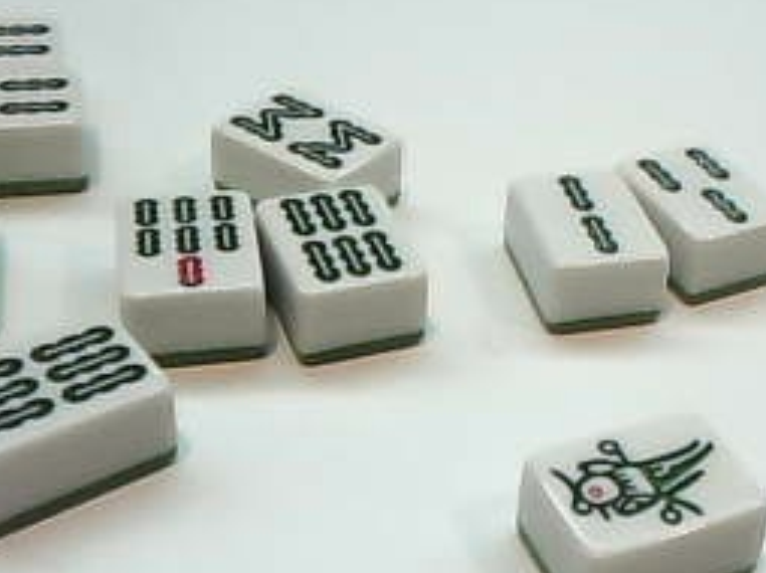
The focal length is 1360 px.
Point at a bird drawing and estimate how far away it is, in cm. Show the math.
Pixel: (604, 490)
Opposite edges: (562, 482), (698, 482)
Apparent size = 698 - 562 = 136 px
Real size ≈ 2.8 cm
Depth = focal length × real size / apparent size = 1360 × 2.8 / 136 = 28.0 cm
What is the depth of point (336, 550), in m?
0.29
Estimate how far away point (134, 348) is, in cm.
29.7
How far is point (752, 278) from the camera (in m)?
0.38
